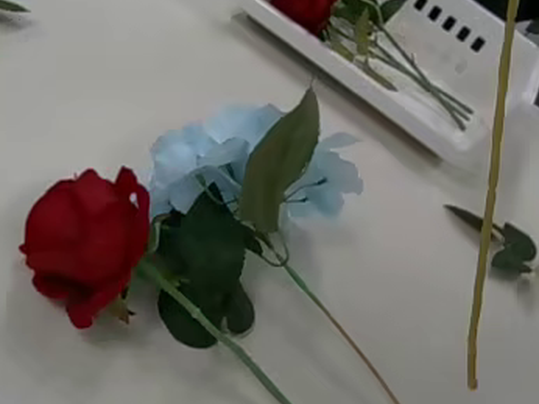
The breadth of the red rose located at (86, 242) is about 8.6 cm.
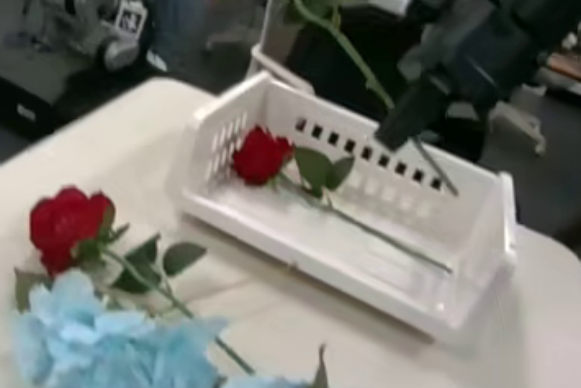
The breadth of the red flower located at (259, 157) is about 5.8 cm.
